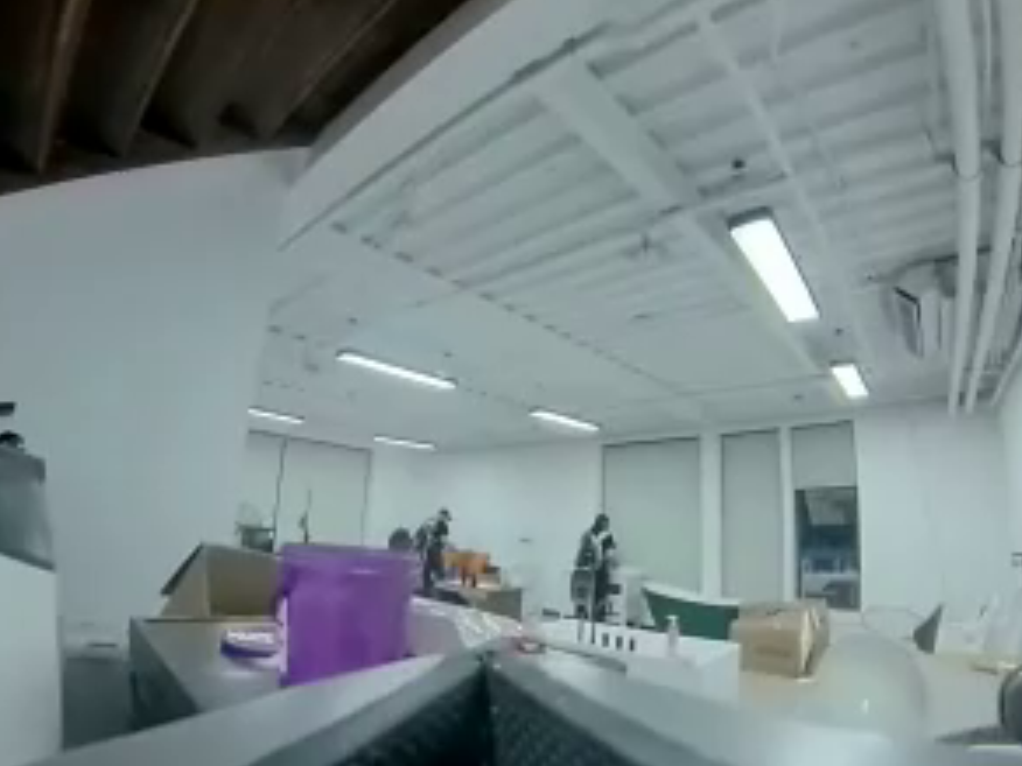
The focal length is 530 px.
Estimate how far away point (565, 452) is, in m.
6.26
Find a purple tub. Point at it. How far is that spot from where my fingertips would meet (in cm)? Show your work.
Where the fingertips would meet: at (503, 643), depth ~ 11.0 cm
Purple tub: at (341, 610), depth ~ 50.8 cm
Forward = object depth - fingertip depth = 50.8 - 11.0 = 39.8 cm
Right of the fingertips ~ -13.6 cm
Down from the fingertips ~ 16.0 cm
Straight-line distance = sqrt(forward**2 + right**2 + down**2) = sqrt(39.8**2 + (-13.6)**2 + 16.0**2) = 45.0 cm
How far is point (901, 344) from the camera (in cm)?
354.7
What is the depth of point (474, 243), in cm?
290.9
